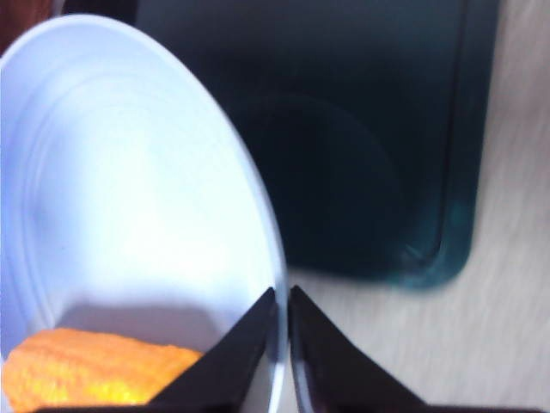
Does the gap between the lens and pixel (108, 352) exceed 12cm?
yes
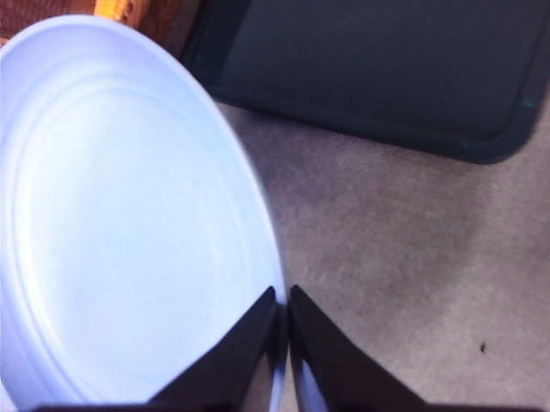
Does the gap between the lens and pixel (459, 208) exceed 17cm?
yes
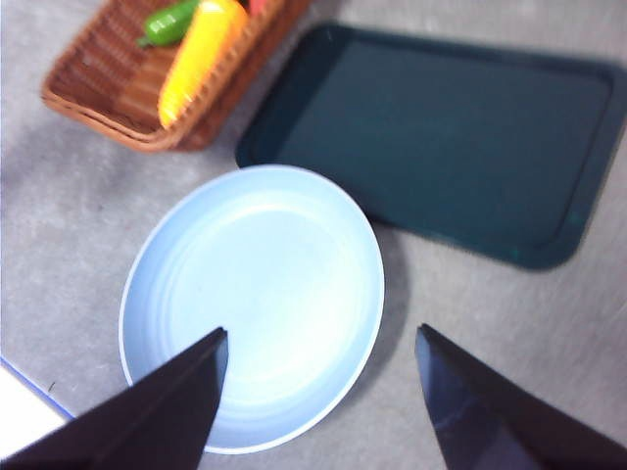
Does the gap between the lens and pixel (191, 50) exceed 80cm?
no
